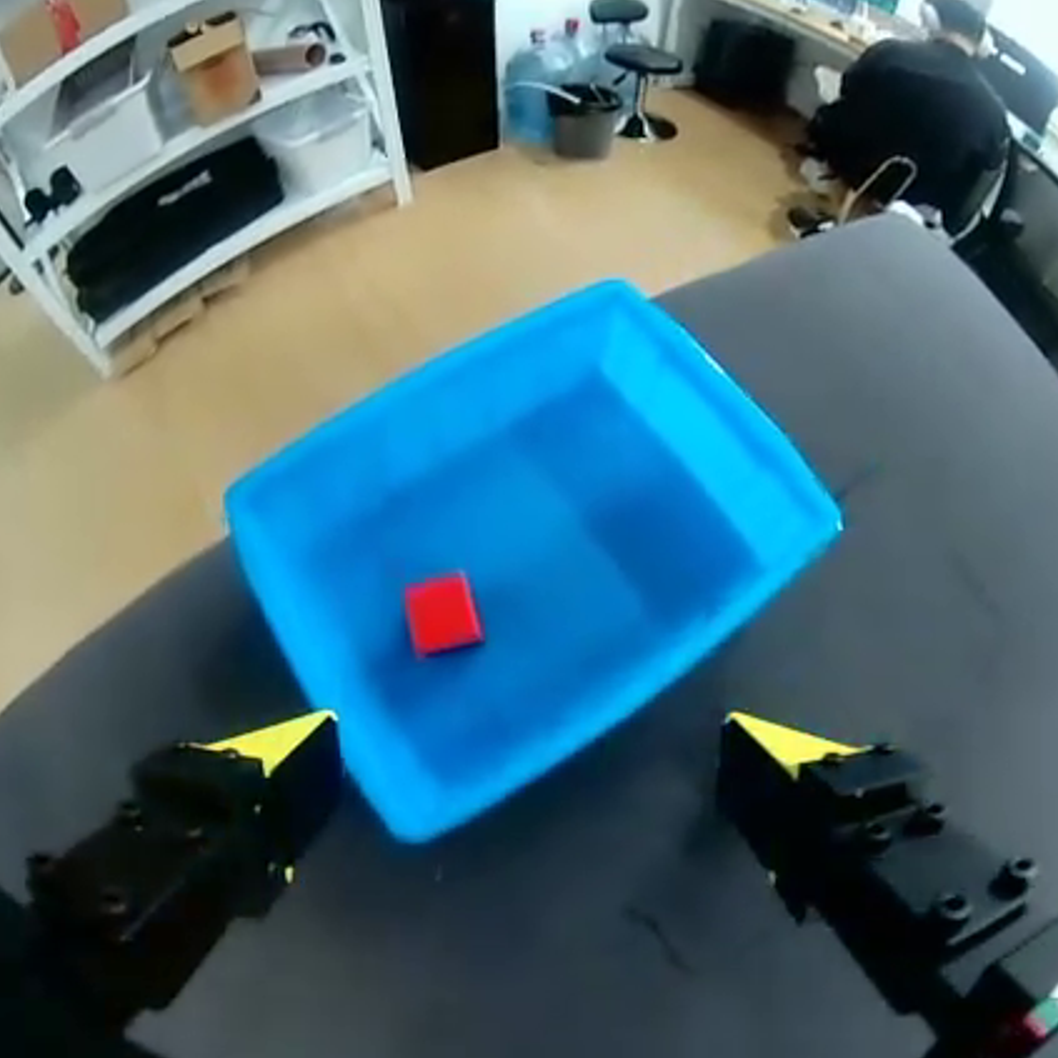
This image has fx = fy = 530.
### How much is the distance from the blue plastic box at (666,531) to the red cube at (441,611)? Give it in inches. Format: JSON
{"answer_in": 5.0}

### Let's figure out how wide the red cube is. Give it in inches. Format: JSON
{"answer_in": 1.2}

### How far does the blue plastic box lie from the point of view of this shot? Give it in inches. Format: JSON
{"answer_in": 10.8}

